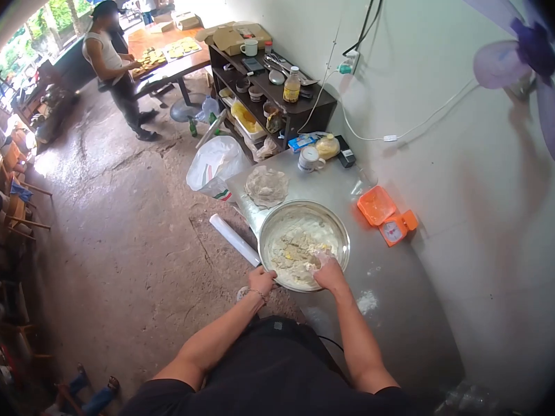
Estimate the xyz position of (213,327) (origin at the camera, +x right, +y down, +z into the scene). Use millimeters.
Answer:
(-153, 286, 438)

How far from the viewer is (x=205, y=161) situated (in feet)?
3.696

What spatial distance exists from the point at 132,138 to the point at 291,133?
82.52 inches

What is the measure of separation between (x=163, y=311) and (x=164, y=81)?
6.427ft

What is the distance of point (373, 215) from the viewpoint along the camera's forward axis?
0.914m

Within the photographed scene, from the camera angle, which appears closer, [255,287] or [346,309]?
[346,309]

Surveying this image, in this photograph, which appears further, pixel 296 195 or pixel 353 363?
pixel 296 195

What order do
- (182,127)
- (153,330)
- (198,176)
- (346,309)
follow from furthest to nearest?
(182,127) > (153,330) > (198,176) > (346,309)

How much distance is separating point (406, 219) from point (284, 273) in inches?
21.61

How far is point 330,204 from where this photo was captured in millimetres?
938

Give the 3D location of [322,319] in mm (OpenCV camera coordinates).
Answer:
(184, 450, 764)

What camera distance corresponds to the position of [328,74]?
0.809m

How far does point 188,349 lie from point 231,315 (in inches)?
5.72

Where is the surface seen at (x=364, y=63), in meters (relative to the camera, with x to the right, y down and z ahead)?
(0.325, -0.537, 0.611)

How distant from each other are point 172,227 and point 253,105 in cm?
111.9

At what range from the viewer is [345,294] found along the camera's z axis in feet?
1.666

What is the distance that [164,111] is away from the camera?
2.013 metres

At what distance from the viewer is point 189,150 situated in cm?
185.3

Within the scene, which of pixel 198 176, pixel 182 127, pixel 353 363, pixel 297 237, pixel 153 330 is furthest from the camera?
pixel 182 127

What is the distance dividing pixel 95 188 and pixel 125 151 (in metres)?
0.538

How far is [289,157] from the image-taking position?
3.540 ft

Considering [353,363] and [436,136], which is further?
[436,136]

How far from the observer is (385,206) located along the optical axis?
3.047 ft
